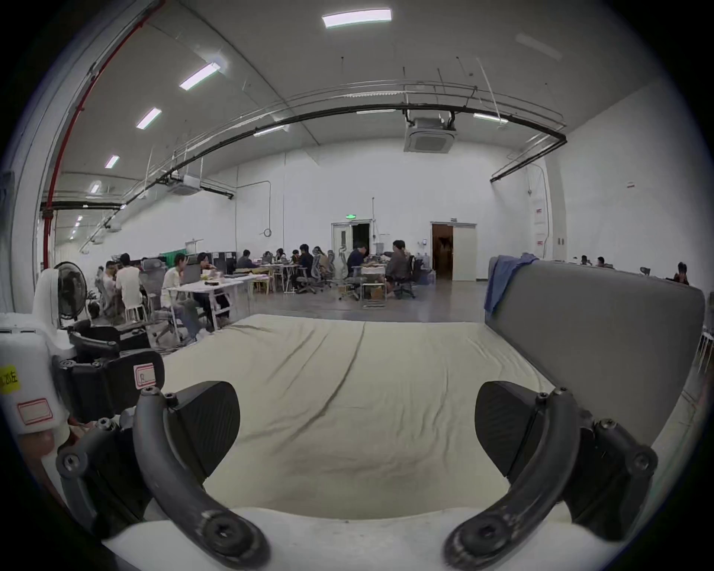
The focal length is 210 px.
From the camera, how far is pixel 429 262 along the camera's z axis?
6980 mm

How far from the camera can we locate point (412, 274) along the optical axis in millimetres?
4587

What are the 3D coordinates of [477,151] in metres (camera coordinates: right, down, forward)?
(4.563, -5.104, 6.107)

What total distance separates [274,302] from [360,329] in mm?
3592

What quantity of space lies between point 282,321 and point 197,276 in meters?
1.611

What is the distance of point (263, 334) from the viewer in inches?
52.69

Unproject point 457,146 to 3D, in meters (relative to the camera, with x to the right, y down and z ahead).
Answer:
(3.782, -5.226, 6.245)

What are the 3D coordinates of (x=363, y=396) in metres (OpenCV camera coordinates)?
(0.025, 0.423, 0.735)

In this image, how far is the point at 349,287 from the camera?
17.621 feet

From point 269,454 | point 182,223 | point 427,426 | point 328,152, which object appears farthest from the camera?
point 182,223

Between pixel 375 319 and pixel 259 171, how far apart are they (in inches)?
325.78

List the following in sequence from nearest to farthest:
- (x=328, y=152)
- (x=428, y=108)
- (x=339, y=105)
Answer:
(x=428, y=108) → (x=339, y=105) → (x=328, y=152)

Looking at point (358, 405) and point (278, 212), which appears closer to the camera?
point (358, 405)

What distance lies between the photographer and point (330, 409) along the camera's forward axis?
662 millimetres

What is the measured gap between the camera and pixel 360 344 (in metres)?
1.209

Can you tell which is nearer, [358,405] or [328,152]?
[358,405]

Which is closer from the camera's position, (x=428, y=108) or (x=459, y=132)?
(x=428, y=108)

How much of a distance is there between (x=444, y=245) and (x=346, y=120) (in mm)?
5495

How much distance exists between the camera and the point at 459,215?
6.721m

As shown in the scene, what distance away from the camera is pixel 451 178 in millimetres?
6544

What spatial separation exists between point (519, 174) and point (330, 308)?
856.1 centimetres

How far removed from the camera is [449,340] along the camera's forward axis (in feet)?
3.953

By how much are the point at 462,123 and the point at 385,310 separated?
21.426ft
